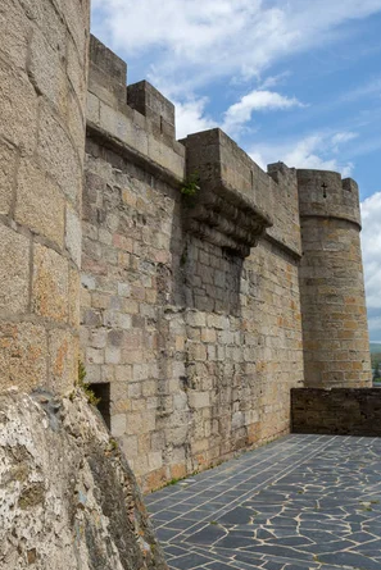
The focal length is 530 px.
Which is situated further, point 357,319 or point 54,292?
point 357,319

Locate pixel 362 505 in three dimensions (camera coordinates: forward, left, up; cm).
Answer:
(515, -160, -206)

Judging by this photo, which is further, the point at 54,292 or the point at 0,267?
the point at 54,292

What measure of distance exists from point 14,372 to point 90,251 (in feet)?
11.5

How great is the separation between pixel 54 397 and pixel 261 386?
7.47m

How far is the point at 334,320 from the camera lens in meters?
11.8

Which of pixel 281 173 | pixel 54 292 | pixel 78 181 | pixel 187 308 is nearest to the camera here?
pixel 54 292

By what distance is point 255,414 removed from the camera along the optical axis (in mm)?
8586

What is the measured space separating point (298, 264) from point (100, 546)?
10.5m

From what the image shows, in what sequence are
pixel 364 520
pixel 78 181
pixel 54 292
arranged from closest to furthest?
pixel 54 292 → pixel 78 181 → pixel 364 520

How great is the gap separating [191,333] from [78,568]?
506 cm

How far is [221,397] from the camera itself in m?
7.33

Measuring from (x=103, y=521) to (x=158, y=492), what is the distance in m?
4.00

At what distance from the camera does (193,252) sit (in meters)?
6.79

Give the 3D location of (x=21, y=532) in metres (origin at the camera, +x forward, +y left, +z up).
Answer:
(1.27, 0.40, -0.58)

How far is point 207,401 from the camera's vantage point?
6900mm

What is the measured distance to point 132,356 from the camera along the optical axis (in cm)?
541

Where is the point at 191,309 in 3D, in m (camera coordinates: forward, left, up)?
(6.63, -0.01, -0.30)

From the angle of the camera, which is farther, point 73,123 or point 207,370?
point 207,370

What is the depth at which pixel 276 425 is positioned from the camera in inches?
379

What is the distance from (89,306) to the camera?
4833mm

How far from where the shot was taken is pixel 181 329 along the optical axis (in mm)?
6368

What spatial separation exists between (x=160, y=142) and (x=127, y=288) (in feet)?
5.99
